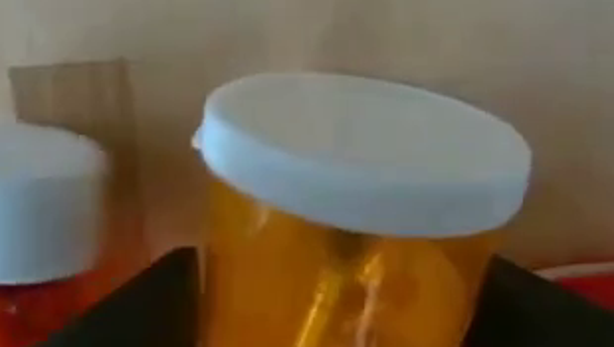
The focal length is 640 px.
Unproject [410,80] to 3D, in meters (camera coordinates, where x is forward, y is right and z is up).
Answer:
(0.108, 0.017, 0.016)

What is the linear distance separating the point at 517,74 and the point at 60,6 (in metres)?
0.077

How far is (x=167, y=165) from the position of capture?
0.114 meters

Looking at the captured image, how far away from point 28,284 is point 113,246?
21mm

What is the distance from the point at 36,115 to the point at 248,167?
0.160ft

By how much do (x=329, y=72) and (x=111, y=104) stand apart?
3.8 cm

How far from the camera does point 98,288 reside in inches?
4.62

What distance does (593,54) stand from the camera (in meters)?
0.106

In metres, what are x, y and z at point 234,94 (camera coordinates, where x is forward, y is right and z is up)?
(0.098, -0.011, 0.012)

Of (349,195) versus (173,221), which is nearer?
(349,195)

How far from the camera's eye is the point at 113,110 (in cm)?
11.1

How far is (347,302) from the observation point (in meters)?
0.087

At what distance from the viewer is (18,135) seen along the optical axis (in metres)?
0.105

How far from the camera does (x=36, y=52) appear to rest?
4.25 inches

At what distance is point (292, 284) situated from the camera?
8.8 cm

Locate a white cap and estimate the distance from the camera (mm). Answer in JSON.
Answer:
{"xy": [367, 147], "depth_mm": 89}

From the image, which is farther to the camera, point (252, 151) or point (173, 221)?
point (173, 221)
